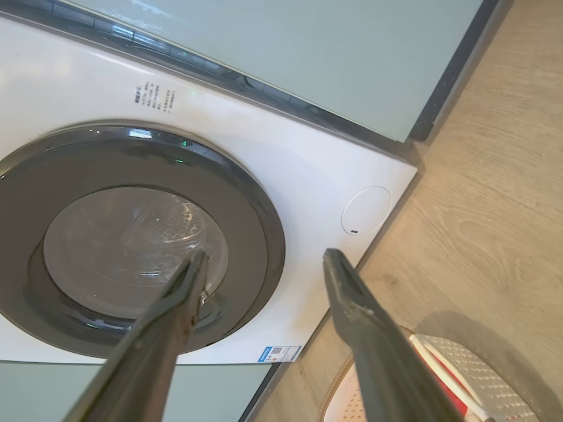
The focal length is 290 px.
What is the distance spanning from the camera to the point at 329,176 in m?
0.518

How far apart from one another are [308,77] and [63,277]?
1.732 ft

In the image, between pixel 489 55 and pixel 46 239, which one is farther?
pixel 489 55

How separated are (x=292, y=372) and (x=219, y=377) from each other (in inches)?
8.84

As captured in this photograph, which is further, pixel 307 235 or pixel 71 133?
pixel 307 235

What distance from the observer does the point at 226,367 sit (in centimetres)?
73.1

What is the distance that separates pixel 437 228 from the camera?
546mm

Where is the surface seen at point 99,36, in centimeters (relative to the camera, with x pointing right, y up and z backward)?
(-22.7, 21.9, -33.6)

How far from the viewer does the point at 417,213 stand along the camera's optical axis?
0.590 meters

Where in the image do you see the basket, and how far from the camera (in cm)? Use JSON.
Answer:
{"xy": [480, 369], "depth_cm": 38.4}

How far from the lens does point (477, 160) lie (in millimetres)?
509

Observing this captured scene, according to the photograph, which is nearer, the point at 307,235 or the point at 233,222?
the point at 233,222

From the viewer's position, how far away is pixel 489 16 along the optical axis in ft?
1.608

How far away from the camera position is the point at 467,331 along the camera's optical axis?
0.461 meters

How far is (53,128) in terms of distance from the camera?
35.1 cm

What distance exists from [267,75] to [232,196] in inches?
7.27

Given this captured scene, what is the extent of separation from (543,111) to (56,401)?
42.98 inches

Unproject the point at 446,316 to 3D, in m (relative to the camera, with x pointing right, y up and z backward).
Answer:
(0.275, -0.178, -0.496)
